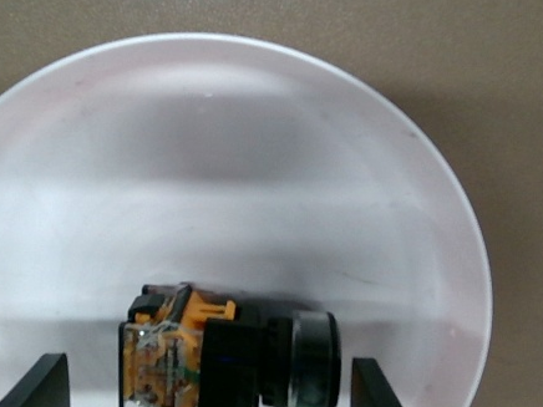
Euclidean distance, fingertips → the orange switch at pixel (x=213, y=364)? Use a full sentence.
The straight-line distance between the gripper tips and the orange switch at pixel (x=213, y=364) is 2.2 centimetres.
